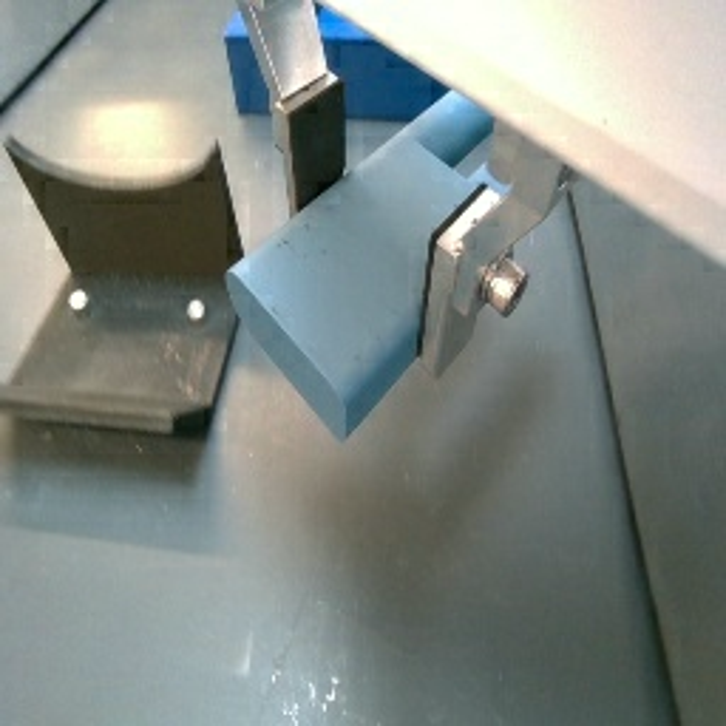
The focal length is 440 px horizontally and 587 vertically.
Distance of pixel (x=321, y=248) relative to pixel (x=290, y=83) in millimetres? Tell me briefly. Estimated: 39 millimeters.
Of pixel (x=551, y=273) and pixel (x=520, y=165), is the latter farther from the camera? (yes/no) No.
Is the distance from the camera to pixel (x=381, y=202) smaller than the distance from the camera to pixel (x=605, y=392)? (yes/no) Yes.
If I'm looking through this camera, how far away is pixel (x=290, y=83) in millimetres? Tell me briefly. That's 136 millimeters.
